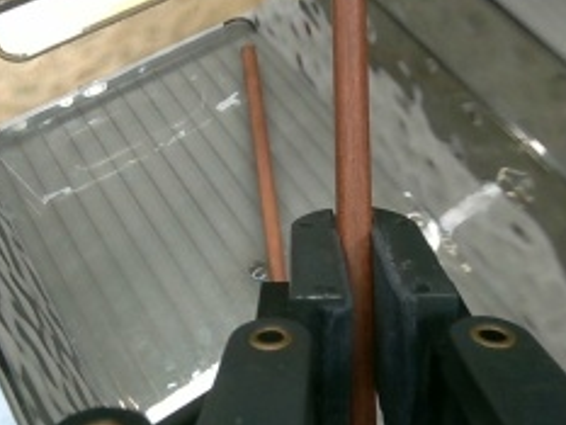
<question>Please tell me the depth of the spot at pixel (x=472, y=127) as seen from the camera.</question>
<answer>approximately 6.8 inches</answer>
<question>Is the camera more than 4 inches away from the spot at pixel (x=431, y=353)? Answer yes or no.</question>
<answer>no</answer>
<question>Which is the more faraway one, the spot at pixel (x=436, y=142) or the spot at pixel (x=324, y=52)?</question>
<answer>the spot at pixel (x=324, y=52)</answer>
